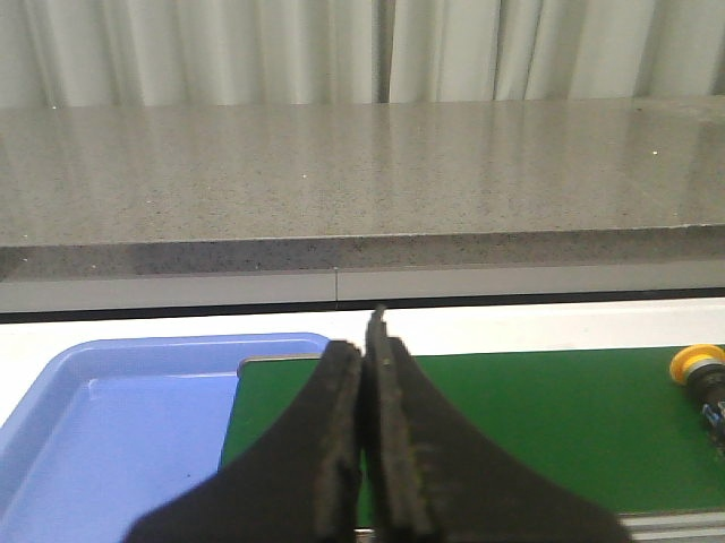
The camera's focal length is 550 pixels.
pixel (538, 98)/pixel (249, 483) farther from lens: pixel (538, 98)
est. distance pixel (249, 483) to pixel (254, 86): 120.0 centimetres
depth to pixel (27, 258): 58.2 centimetres
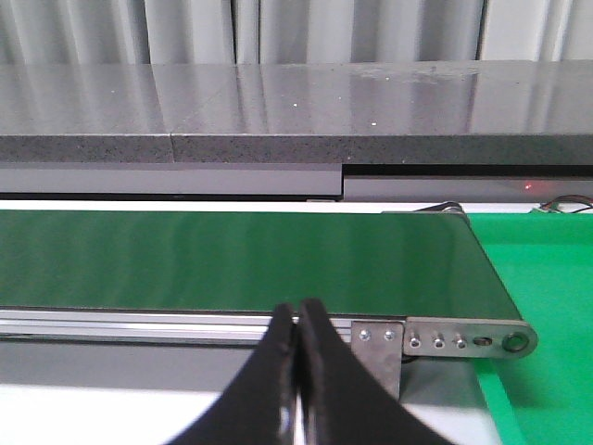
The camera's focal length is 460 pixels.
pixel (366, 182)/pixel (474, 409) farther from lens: pixel (366, 182)
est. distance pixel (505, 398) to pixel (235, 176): 42.4 centimetres
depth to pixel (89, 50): 121.6 centimetres
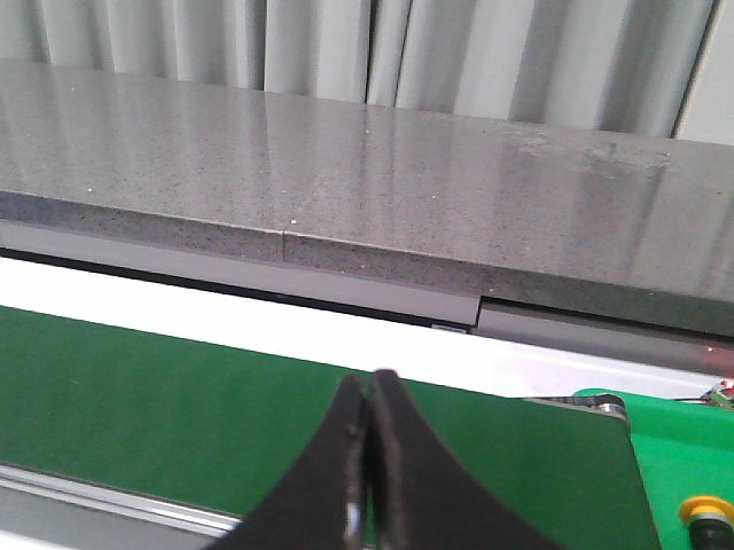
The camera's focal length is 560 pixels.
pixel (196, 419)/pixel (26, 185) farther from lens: pixel (26, 185)
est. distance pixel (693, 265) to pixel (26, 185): 75.2 centimetres
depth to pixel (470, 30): 112.5 centimetres
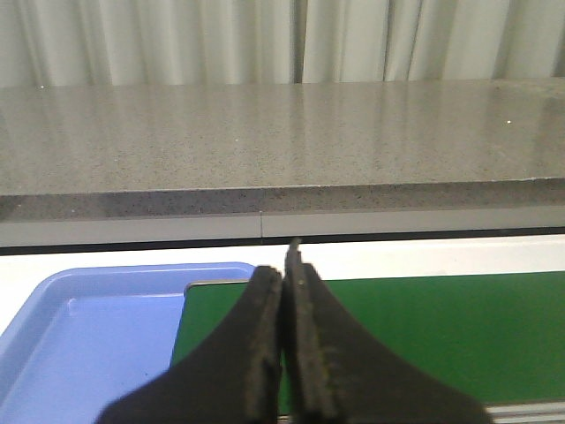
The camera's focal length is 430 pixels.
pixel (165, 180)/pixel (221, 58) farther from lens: pixel (221, 58)
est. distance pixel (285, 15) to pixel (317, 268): 75.3 centimetres
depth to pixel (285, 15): 109.6 centimetres
